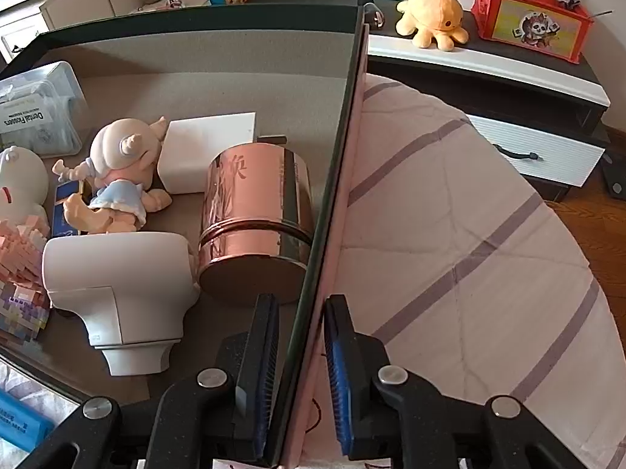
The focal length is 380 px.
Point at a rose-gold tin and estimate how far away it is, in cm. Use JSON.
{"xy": [256, 216], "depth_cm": 13.0}
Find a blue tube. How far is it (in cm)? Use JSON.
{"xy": [17, 429], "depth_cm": 11.4}
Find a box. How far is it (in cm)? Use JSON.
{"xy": [37, 109], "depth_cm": 18.6}
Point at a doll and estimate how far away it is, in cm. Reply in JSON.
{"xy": [124, 150], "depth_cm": 16.4}
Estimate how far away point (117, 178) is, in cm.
16.9
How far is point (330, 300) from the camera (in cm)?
11.0
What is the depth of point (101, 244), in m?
0.119
